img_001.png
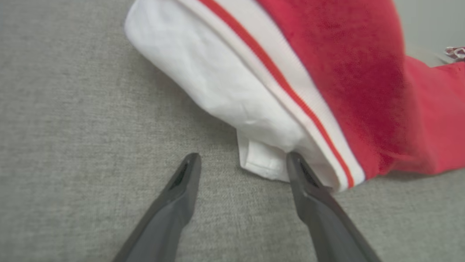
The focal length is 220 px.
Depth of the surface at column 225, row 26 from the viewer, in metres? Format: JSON {"estimate_m": 0.079}
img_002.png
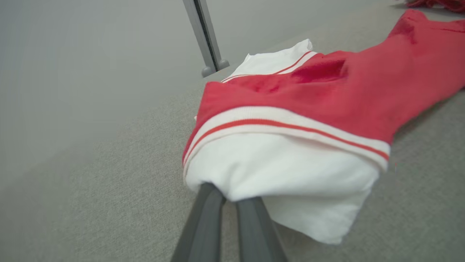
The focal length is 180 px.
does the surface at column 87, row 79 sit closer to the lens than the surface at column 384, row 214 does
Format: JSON {"estimate": false}
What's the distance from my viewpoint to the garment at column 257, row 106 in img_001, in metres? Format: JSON {"estimate_m": 0.083}
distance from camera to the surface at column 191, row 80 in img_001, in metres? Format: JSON {"estimate_m": 0.086}
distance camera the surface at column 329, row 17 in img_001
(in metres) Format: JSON {"estimate_m": 0.078}
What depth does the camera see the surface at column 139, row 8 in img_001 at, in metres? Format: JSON {"estimate_m": 0.092}
